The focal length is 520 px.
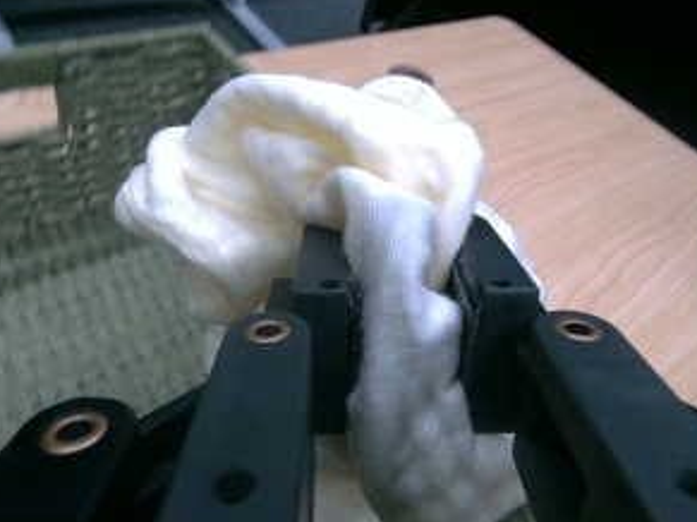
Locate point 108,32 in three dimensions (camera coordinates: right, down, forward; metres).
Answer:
(-0.753, -0.720, 1.632)

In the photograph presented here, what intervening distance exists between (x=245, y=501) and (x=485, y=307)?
1.87 inches

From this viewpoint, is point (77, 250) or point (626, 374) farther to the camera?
point (77, 250)

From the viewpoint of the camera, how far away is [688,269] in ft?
1.454

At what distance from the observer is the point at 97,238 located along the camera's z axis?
1.061 ft

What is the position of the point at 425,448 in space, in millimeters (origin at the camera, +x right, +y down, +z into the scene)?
(13, 31, 86)

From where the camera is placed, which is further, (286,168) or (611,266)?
(611,266)

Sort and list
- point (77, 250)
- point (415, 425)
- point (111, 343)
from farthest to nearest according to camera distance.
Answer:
1. point (77, 250)
2. point (111, 343)
3. point (415, 425)

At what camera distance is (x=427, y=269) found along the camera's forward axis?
9.2 centimetres

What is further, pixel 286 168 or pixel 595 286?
pixel 595 286

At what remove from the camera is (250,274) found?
0.360ft

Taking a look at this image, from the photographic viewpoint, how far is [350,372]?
8.7 cm

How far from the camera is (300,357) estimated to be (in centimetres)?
6.9

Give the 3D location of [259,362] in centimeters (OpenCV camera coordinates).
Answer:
(-1.2, 1.3, 6.8)

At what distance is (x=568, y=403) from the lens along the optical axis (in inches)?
2.47

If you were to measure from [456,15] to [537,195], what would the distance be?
133.2 centimetres

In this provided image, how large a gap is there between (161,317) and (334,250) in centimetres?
23.2

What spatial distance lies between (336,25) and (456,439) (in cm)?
211.3

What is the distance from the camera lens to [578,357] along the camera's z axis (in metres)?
0.068

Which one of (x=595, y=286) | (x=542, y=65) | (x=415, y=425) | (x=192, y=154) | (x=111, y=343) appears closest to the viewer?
(x=415, y=425)

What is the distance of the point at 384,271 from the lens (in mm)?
86

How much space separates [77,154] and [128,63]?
0.206 feet

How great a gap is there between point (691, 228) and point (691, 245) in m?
0.026
